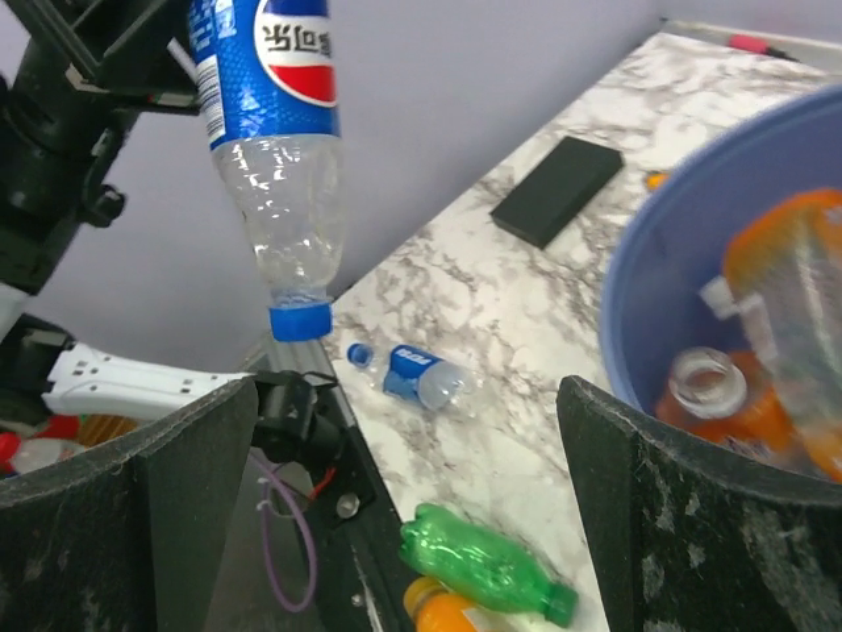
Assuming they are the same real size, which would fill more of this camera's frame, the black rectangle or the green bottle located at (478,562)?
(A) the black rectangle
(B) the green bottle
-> B
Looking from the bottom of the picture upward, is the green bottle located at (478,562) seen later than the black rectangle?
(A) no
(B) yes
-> A
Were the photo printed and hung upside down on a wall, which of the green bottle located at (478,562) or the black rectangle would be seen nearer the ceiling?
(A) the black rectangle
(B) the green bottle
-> B
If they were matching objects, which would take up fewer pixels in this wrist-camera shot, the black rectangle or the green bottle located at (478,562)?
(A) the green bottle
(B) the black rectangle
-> B
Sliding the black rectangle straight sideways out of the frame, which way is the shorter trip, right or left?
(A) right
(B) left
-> A
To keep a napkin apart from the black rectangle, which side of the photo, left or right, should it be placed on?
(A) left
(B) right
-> A
